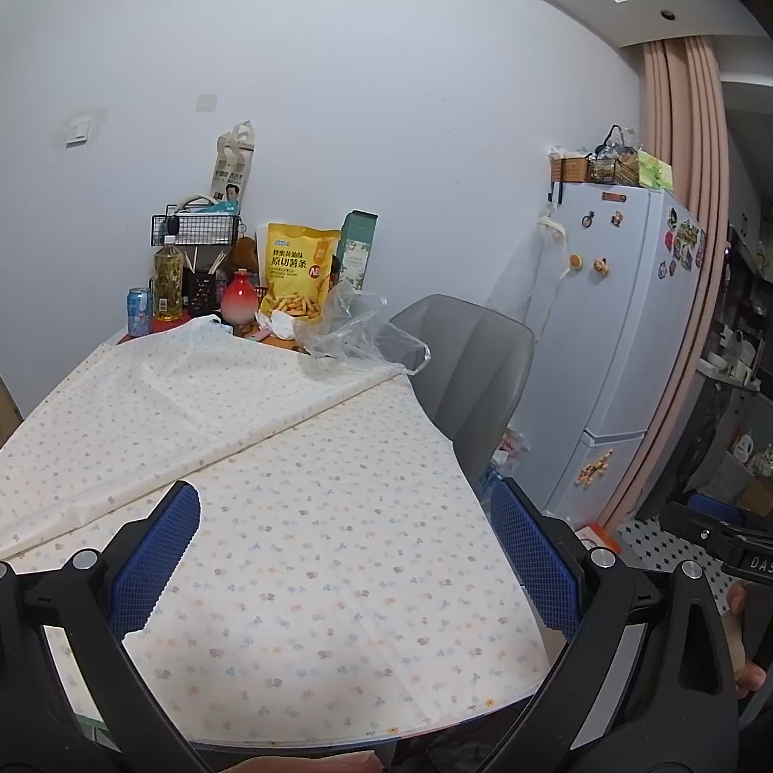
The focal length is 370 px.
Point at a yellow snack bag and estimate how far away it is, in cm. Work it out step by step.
Location: (298, 261)
Endpoints: (265, 268), (328, 275)
Size in the image = sqrt((328 - 265)^2 + (275 - 268)^2) = 63 px
Real size ≈ 17.6 cm
Depth = focal length * real size / size in the image = 370 * 17.6 / 63 = 103.4 cm
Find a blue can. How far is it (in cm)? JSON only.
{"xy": [140, 296], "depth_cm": 73.5}
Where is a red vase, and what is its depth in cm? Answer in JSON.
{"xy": [239, 304], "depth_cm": 91.9}
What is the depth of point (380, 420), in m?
0.618
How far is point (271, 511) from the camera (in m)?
0.390
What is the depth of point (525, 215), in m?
1.206
